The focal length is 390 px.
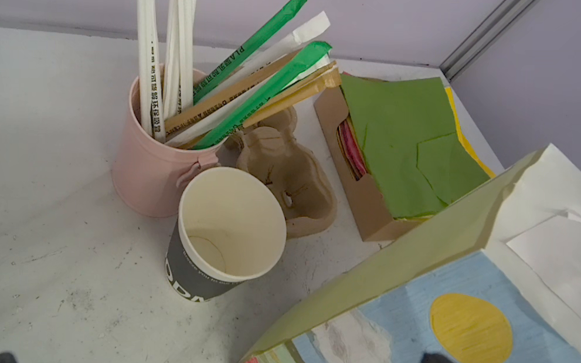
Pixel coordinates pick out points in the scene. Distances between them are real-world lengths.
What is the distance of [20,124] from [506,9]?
2.673 feet

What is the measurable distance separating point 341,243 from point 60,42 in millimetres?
409

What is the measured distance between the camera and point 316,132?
57.0cm

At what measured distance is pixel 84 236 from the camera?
1.140ft

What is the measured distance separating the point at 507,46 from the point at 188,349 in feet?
2.497

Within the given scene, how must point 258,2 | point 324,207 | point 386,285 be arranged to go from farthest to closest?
point 258,2, point 324,207, point 386,285

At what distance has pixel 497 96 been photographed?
2.707 ft

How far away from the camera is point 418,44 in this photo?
2.607 ft

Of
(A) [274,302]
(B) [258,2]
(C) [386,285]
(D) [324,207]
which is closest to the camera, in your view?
(C) [386,285]

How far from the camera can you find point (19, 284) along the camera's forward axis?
0.996 ft

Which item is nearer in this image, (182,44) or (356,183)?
(182,44)

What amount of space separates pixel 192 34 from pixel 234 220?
161 mm

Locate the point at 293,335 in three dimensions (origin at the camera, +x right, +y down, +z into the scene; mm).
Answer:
(-1, 93, 270)

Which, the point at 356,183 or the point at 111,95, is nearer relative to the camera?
the point at 111,95

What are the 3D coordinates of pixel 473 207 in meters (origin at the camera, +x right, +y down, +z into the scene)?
(0.088, 0.011, 0.216)

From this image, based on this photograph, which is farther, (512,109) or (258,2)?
(512,109)

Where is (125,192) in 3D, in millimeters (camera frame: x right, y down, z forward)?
(-164, 10, 371)

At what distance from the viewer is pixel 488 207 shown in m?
0.199

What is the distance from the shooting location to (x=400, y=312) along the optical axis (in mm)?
199

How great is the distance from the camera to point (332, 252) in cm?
48.3

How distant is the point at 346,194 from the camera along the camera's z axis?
0.536 meters

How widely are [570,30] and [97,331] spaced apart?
31.92 inches

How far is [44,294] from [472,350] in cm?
30.8
